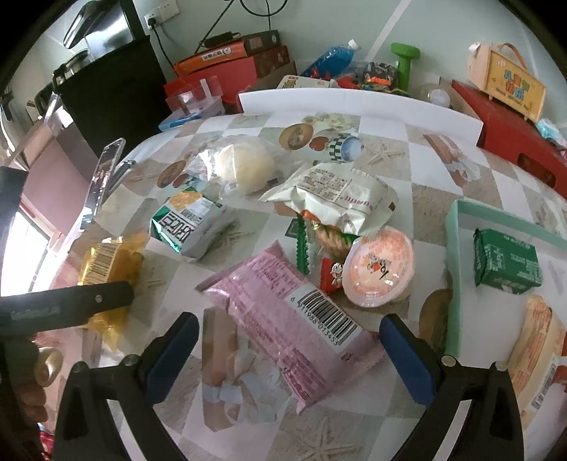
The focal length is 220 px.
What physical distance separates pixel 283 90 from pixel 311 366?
359mm

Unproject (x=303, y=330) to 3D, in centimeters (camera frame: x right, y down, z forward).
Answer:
(0.8, 3.9, 10.2)

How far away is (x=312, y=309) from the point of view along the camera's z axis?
0.352 ft

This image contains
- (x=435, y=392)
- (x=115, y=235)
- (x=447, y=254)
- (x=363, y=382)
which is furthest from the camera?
(x=115, y=235)

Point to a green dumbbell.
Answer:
(404, 60)

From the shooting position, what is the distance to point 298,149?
226mm

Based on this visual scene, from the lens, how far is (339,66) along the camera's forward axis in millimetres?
374

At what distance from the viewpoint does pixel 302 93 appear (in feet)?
0.890

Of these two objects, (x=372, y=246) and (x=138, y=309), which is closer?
(x=372, y=246)

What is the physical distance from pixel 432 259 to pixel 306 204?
0.108 metres

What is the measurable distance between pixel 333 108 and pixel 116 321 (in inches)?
14.87

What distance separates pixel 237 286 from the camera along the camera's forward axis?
0.399 ft

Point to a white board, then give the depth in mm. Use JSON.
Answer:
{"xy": [354, 98], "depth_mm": 250}

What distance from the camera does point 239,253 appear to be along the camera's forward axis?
0.567ft

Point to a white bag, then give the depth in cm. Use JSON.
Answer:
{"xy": [337, 199], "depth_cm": 13.2}

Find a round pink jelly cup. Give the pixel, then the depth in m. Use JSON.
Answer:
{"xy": [381, 266], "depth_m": 0.112}

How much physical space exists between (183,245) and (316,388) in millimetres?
134

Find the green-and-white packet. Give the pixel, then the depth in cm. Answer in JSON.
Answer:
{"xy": [190, 223], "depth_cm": 16.3}

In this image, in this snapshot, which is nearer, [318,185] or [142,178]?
[318,185]

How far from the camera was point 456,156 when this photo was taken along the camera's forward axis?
0.609ft

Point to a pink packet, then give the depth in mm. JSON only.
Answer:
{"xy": [287, 319], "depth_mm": 106}

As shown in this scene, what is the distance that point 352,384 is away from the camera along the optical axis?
0.111 meters

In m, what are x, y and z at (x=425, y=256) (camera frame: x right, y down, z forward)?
(0.107, 0.005, 0.146)
